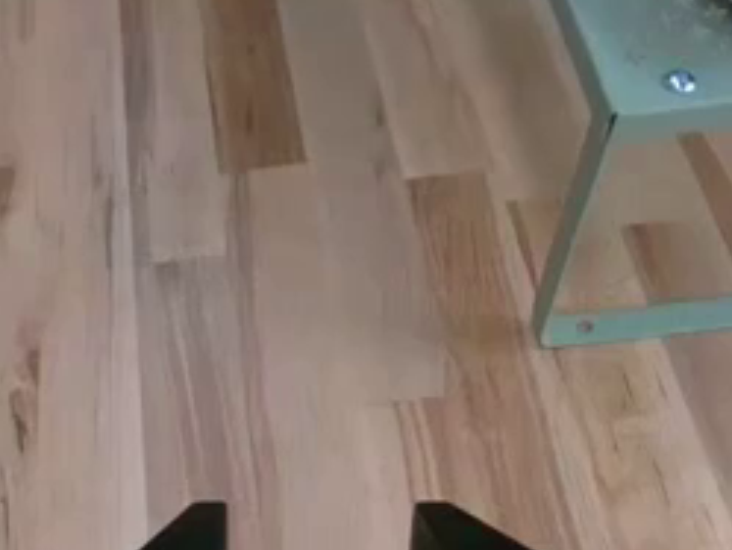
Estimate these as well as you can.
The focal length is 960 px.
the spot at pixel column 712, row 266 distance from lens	44.1 cm
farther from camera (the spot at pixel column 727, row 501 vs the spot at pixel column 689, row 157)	the spot at pixel column 689, row 157
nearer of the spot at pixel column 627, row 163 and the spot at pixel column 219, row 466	the spot at pixel column 219, row 466
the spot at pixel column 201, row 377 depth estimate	39.8 cm
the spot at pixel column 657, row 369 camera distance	41.0 cm
